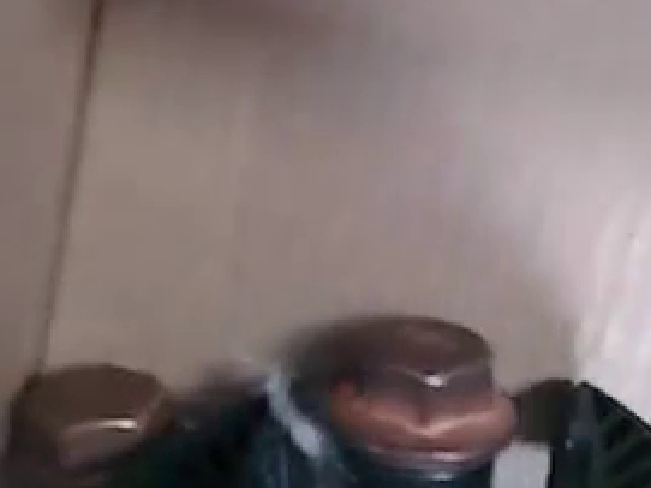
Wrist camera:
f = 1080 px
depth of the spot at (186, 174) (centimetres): 12.7
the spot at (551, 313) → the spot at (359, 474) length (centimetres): 3.3
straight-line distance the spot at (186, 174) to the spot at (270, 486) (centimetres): 3.7
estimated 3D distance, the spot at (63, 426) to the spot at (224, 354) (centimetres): 2.1
